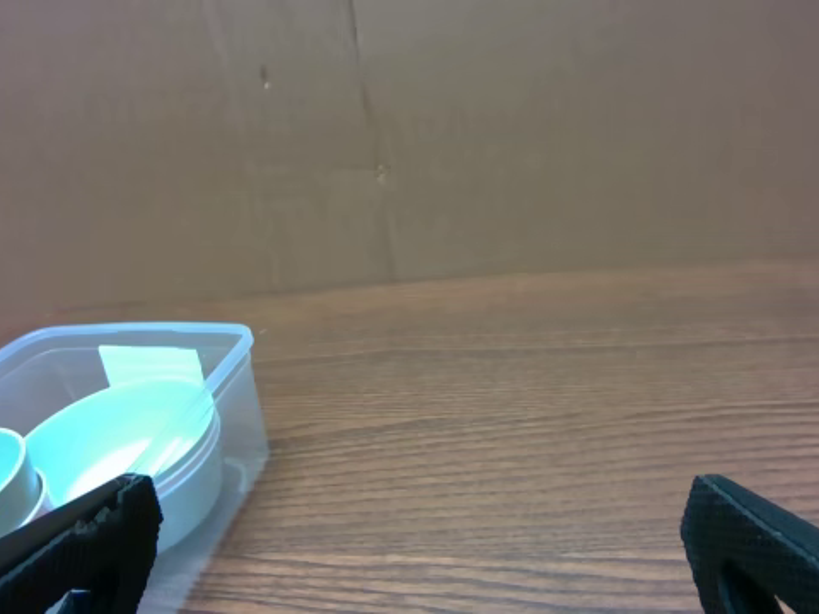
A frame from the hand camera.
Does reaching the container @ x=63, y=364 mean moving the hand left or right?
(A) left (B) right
(A) left
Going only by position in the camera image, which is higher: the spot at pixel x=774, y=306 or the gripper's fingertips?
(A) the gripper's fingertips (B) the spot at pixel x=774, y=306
(B) the spot at pixel x=774, y=306
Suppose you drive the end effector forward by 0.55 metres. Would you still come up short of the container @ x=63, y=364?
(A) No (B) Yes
(A) No
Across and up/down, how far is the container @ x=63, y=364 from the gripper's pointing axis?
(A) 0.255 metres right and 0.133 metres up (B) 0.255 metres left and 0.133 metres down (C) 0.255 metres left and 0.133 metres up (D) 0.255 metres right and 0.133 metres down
(B) 0.255 metres left and 0.133 metres down
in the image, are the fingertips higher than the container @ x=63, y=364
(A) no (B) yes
(A) no
